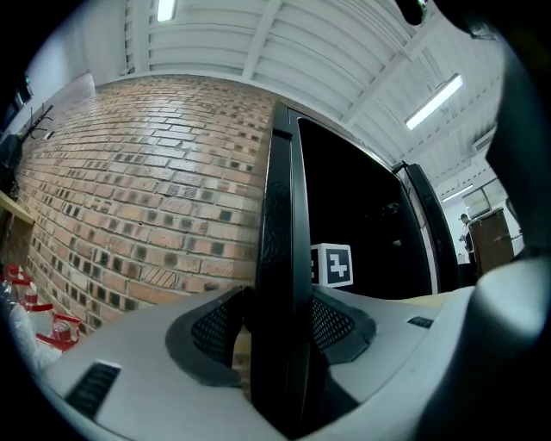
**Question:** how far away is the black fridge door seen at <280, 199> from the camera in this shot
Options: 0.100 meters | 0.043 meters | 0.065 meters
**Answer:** 0.100 meters

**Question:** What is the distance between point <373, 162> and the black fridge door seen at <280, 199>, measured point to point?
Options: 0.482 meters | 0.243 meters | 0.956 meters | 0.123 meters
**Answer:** 0.243 meters

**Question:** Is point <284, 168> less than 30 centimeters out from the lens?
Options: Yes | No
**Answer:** Yes

